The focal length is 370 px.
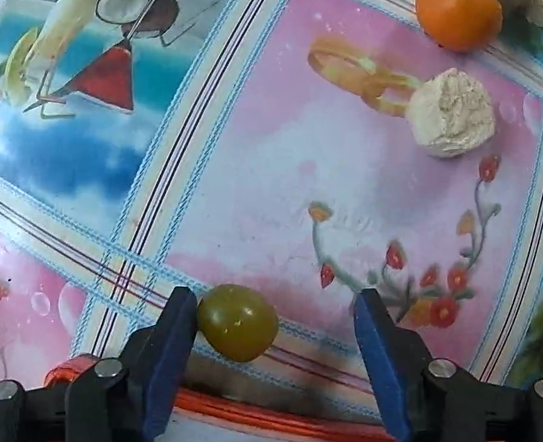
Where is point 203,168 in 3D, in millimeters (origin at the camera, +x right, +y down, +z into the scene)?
(-24, -18, 129)

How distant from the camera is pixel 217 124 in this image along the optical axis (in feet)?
0.42

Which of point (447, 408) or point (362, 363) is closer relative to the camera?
point (447, 408)

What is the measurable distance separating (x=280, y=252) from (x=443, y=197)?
0.06 m

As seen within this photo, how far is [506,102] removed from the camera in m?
0.13

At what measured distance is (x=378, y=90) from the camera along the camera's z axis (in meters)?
0.13

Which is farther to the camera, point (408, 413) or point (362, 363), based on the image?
point (362, 363)

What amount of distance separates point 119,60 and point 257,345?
0.389 feet

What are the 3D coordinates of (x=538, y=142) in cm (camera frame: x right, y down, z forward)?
(11.7, -3.3, 13.0)

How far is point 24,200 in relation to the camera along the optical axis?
0.13 meters

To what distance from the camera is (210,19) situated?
132 mm

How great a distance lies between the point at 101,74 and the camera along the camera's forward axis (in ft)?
0.43

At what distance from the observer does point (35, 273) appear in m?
0.13

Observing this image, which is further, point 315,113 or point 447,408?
point 315,113

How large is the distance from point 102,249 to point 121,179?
1.06 inches

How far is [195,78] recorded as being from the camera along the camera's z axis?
5.13 inches

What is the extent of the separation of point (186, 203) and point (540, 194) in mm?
144

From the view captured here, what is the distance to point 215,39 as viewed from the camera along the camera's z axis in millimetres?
131

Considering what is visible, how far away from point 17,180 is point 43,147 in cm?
1.8

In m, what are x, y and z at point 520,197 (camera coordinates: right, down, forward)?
(0.102, -0.008, 0.128)

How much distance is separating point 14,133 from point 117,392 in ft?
0.40
